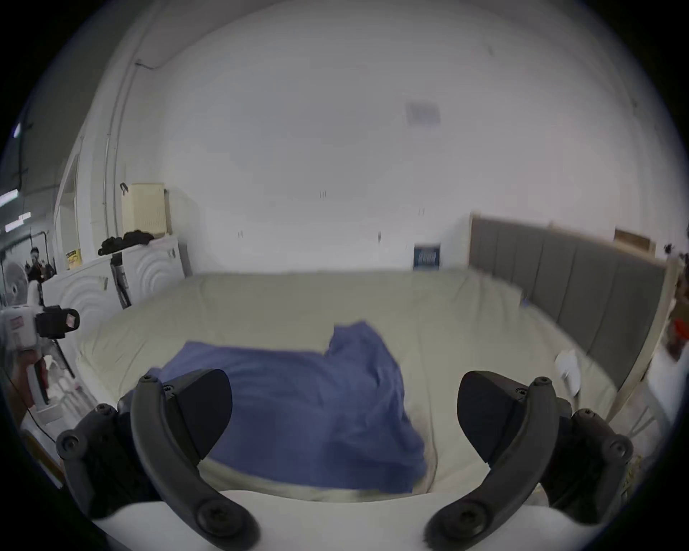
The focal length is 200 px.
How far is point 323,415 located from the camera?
0.31 meters

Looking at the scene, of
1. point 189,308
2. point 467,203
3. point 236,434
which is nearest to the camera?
point 236,434

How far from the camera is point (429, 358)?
44.8cm

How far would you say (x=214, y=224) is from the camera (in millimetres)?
1357

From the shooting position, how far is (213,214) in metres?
1.33

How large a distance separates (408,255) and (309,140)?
3.255 ft

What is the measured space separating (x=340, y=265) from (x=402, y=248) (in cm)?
42.0

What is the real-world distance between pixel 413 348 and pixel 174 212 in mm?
2083

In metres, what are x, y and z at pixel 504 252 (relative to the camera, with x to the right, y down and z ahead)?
(0.722, -0.104, 0.733)

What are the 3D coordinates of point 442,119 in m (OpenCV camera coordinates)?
(0.629, -1.006, 0.957)

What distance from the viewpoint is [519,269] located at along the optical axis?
0.62m

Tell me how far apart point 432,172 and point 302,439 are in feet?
4.54

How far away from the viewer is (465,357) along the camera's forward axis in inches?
16.70

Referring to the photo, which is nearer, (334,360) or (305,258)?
(334,360)

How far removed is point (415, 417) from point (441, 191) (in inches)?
48.60

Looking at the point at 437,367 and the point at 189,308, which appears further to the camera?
the point at 189,308

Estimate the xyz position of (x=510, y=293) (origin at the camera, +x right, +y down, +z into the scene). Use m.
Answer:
(0.653, 0.072, 0.624)

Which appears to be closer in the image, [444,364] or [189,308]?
[444,364]

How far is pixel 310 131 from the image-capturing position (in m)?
1.09

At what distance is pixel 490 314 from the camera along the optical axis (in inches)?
22.28

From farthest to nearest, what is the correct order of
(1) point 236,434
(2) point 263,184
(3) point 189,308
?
1. (2) point 263,184
2. (3) point 189,308
3. (1) point 236,434

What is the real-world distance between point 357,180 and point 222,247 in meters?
1.12

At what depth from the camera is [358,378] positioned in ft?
1.32
